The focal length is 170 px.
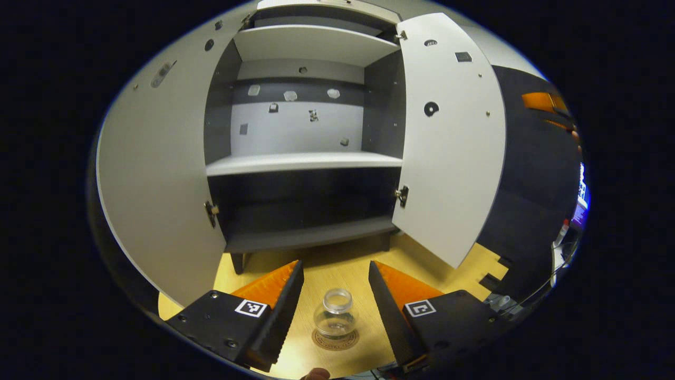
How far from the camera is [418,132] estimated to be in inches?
12.39

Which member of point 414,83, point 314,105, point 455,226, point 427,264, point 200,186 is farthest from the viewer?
point 314,105

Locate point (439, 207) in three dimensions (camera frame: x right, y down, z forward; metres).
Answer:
(0.198, 0.032, 0.282)

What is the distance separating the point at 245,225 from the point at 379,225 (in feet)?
1.125

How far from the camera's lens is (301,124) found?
0.517 meters

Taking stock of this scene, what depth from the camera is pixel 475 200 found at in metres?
0.208

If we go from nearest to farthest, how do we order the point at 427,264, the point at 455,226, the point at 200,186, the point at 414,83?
the point at 200,186
the point at 455,226
the point at 414,83
the point at 427,264

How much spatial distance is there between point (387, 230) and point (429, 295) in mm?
333

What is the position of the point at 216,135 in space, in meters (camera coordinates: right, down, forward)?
(-0.301, -0.162, 0.320)

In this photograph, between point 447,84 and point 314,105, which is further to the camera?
point 314,105

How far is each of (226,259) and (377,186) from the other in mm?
534

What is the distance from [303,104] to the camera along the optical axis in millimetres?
492

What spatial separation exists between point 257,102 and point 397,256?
70.3 cm

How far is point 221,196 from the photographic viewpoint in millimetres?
338

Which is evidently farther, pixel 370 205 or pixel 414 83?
pixel 370 205

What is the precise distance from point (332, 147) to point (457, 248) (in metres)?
0.516

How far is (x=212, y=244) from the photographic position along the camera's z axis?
23.4cm

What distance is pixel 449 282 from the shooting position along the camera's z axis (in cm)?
31.5

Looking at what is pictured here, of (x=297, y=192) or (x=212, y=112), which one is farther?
(x=297, y=192)

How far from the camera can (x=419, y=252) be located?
0.448 m

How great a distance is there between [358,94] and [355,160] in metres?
0.395

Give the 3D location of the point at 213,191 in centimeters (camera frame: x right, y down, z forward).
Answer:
(-25.1, -0.3, 27.8)

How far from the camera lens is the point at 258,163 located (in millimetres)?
276
